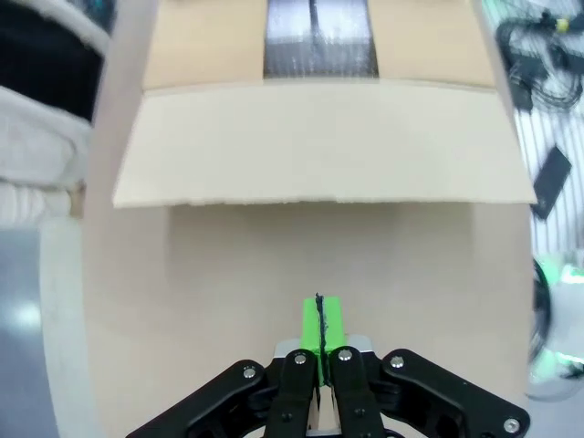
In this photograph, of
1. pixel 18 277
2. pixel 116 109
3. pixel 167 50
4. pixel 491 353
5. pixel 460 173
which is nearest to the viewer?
pixel 460 173

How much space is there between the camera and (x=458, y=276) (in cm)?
34.6

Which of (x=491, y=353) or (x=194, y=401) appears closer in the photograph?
(x=194, y=401)

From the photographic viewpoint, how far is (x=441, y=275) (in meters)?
0.35

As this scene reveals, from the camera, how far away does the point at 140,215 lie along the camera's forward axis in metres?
0.38

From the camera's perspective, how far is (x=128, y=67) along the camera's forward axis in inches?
16.00

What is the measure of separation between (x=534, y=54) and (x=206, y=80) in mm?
687

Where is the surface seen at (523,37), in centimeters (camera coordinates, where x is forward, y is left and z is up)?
(51.4, -51.4, 40.7)

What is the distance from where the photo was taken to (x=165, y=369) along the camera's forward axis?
14.10 inches

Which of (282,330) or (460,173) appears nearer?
(460,173)

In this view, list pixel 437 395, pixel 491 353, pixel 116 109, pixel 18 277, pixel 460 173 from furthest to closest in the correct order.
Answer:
pixel 18 277 > pixel 116 109 > pixel 491 353 > pixel 460 173 > pixel 437 395

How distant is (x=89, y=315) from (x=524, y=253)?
1.866 ft

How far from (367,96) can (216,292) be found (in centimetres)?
26.0

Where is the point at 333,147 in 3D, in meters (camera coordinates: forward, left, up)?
(0.240, -0.032, 0.056)

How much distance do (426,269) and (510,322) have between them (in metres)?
0.14

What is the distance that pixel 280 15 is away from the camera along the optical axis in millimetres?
312

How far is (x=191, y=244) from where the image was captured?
0.37 m

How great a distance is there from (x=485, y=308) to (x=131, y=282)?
1.417ft

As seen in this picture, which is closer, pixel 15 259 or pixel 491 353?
pixel 491 353

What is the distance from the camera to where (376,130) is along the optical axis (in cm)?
24.5

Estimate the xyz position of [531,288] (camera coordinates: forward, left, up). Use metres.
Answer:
(0.335, -0.306, -0.084)

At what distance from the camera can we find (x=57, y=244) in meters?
1.30

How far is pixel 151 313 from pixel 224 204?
0.525 feet
